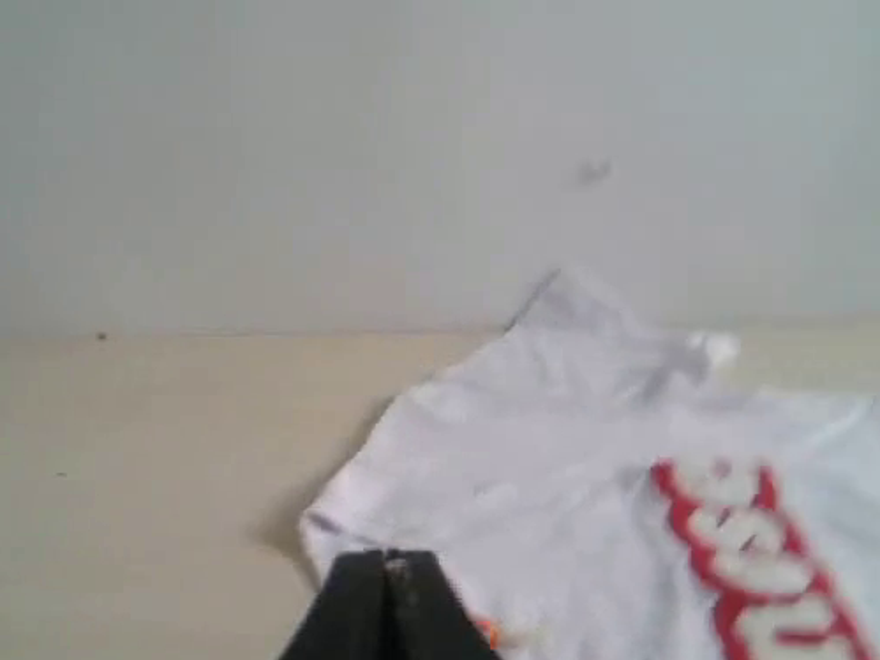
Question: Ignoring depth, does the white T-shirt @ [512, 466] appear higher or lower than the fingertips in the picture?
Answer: Higher.

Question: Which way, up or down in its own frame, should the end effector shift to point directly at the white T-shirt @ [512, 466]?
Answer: down

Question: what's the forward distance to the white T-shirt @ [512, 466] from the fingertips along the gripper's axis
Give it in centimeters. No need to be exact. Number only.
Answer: 38

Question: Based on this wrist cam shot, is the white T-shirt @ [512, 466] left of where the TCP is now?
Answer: Nope.

